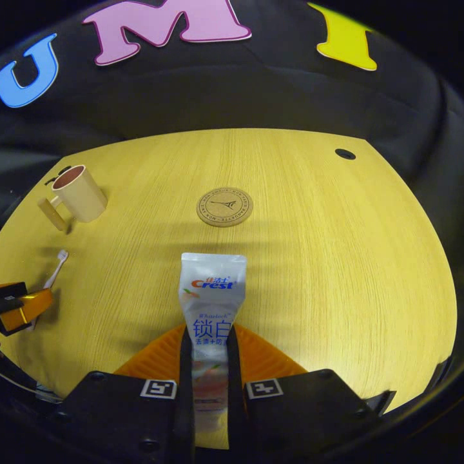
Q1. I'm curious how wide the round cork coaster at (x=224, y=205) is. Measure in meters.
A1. My estimate is 0.091 meters.

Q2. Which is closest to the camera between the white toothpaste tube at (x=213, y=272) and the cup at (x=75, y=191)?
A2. The nearer one is the white toothpaste tube.

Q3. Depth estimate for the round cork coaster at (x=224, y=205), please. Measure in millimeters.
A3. The depth is 337 millimeters.

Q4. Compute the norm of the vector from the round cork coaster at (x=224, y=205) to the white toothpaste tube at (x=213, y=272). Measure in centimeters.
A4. 22.3 centimeters

